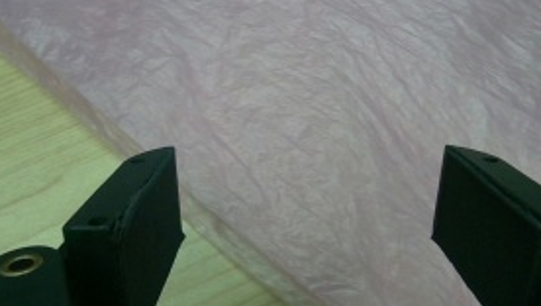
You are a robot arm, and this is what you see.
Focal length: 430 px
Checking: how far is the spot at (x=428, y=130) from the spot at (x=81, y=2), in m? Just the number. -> 0.165
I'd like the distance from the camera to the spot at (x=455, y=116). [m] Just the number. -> 0.171
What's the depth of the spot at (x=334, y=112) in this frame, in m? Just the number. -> 0.171
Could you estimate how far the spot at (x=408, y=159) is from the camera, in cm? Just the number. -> 16.1
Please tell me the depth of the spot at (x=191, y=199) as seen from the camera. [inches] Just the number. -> 6.0
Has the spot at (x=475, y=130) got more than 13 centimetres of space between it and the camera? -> Yes.
